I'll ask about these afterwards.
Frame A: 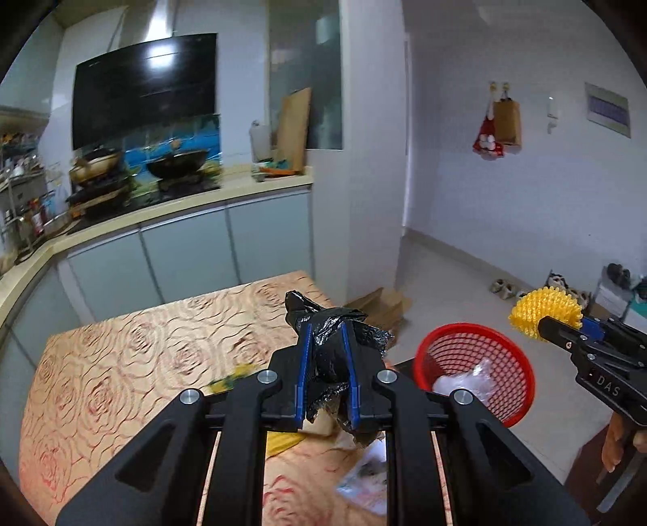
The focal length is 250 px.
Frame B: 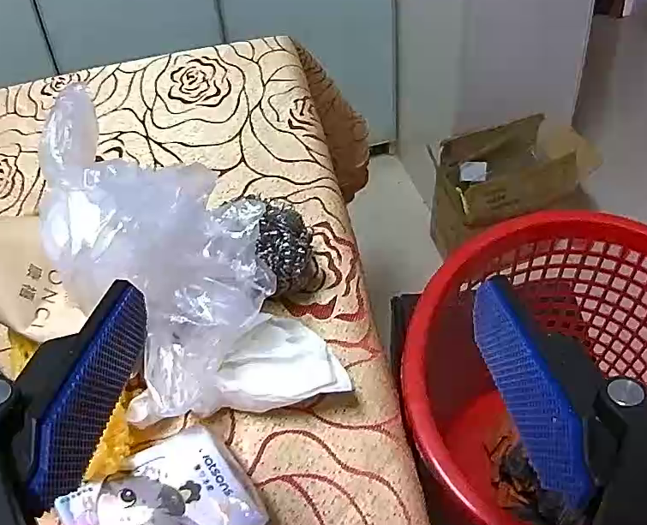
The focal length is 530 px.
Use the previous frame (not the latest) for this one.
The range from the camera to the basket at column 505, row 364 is 322 mm.
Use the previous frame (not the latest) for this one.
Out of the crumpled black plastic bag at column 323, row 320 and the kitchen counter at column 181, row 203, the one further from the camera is the kitchen counter.
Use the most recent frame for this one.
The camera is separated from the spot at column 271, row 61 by 437 mm.
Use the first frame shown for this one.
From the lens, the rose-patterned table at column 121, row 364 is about 279 mm away.
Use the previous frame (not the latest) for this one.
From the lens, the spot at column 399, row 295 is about 1171 mm away.
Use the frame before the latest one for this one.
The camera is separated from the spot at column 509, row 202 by 1442 mm.
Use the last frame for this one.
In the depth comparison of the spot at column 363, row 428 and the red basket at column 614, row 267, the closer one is the spot at column 363, row 428.
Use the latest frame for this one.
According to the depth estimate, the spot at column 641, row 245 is 289 mm from the camera.
